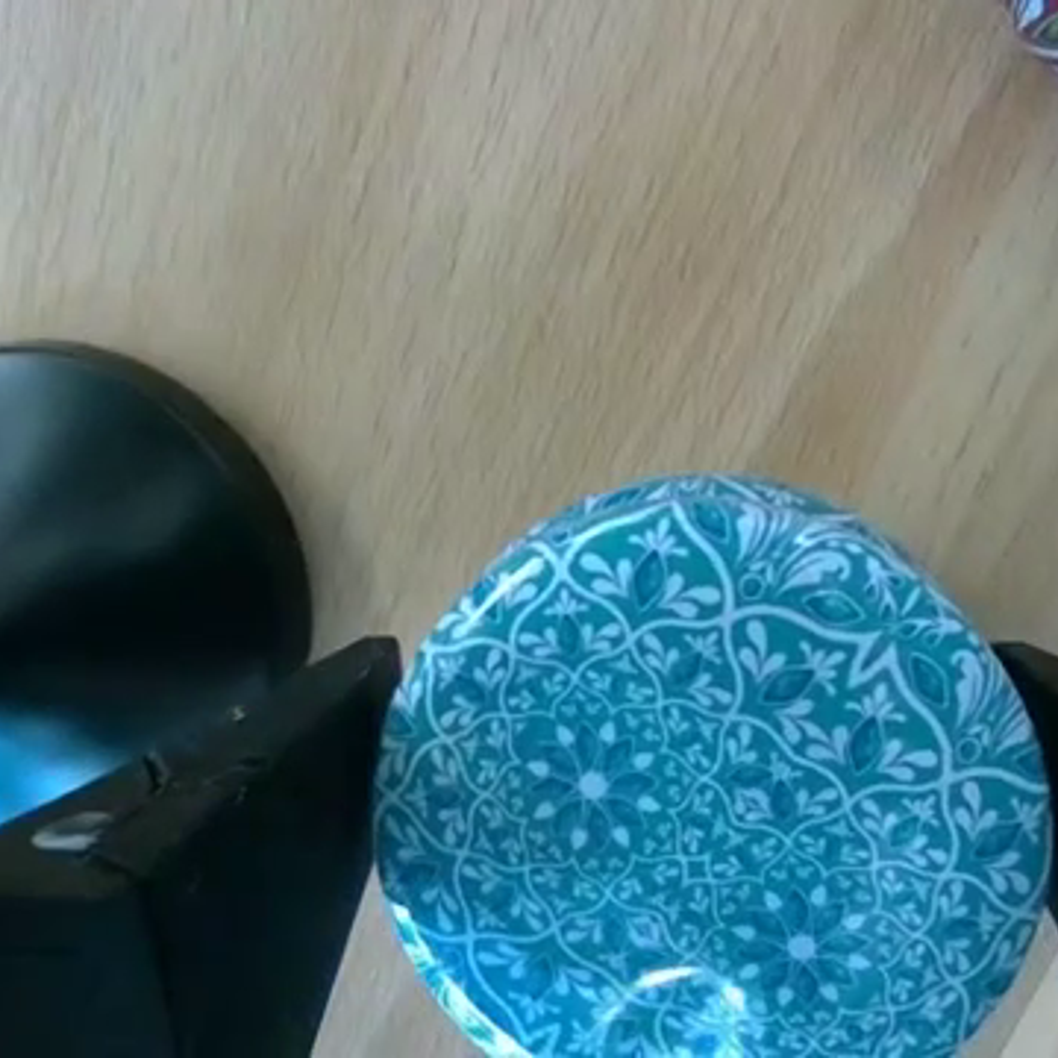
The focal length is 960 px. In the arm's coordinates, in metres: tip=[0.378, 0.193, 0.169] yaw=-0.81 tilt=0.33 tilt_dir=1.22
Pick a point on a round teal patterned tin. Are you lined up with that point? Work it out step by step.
Round teal patterned tin: pixel (712, 771)
Spot straight below the gripper: (697, 704)
Offset right in the image ≈ 0.003 m
Offset up in the image ≈ 0.000 m
Image right, in the arm's axes = (cos(yaw), sin(yaw)) = (cos(-0.81), sin(-0.81)) = (0.689, -0.724)
Image up, in the arm's axes = (-sin(yaw), cos(yaw)) = (0.724, 0.689)
Move = offset right × image right + offset up × image up = 0.003 × (0.689, -0.724) + 0.000 × (0.724, 0.689) = (0.002, -0.002) m
New position = tip + move = (0.378, 0.193) + (0.002, -0.002) = (0.380, 0.191) m
Distance to move = √(0.002² + (-0.002)²) = 0.003 m
Lined up (within 0.02 m)? 0.003 < 0.02, so yes
